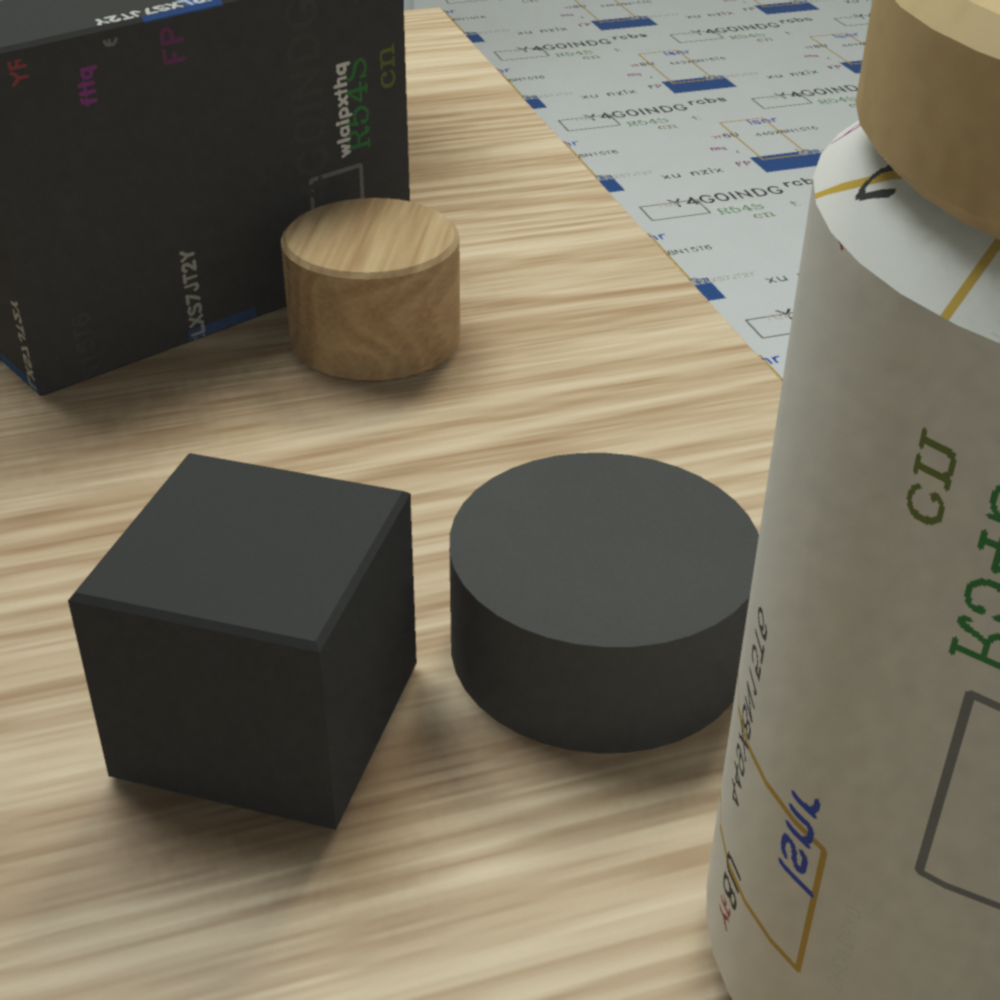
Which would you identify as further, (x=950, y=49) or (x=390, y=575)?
(x=390, y=575)

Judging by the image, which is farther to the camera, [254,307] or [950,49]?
[254,307]

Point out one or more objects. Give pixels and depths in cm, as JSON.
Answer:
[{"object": "cube", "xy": [251, 636], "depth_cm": 17.4}, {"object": "cylinder", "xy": [372, 288], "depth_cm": 27.4}]

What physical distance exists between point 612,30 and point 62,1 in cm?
221.2

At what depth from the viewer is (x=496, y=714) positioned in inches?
8.23

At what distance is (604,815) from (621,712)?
1.5 cm

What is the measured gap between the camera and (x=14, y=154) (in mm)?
254

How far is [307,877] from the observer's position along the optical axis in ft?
0.612

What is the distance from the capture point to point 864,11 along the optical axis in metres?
2.443

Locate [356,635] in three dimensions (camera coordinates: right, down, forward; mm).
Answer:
(-19, 18, 186)

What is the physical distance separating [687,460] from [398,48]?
11.2 cm

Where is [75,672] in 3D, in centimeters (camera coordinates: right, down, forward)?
(-6.7, 2.7, 21.8)

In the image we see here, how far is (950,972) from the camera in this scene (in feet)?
0.436

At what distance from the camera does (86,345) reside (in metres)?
0.283

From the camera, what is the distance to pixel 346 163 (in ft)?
1.002

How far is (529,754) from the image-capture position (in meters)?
0.205

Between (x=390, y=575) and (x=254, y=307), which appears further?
(x=254, y=307)

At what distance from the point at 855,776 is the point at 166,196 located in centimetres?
20.0
